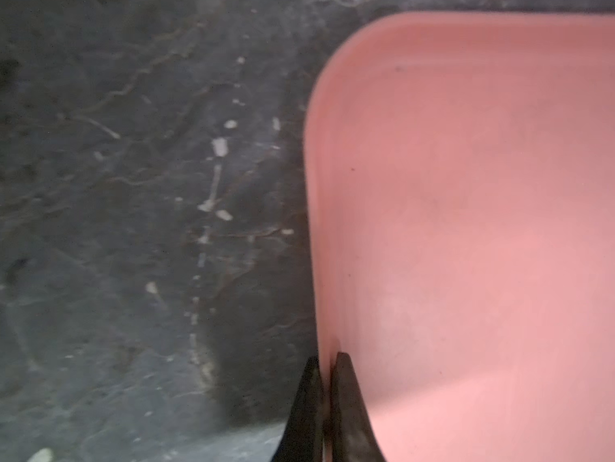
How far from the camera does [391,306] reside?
0.095 m

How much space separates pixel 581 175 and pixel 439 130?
0.054 meters

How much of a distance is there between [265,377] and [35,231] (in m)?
0.083

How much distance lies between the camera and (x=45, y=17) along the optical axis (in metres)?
0.082

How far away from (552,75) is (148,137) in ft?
0.446

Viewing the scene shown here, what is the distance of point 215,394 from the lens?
3.89 inches

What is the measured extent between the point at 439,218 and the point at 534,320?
0.051 meters

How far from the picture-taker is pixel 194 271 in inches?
3.66

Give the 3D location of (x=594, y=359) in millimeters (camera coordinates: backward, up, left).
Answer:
(-96, -46, -109)

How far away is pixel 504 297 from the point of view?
0.305 ft

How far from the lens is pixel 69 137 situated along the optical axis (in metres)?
0.086

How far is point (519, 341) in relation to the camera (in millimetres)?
95

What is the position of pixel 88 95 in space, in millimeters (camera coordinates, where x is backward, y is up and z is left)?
(-85, 38, 65)

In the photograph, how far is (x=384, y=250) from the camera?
0.304ft

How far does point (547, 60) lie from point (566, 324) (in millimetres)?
89

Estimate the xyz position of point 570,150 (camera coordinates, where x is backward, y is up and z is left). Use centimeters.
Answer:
(-8.7, 2.6, -9.2)

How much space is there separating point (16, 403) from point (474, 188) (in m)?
0.162

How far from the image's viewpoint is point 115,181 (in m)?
0.088
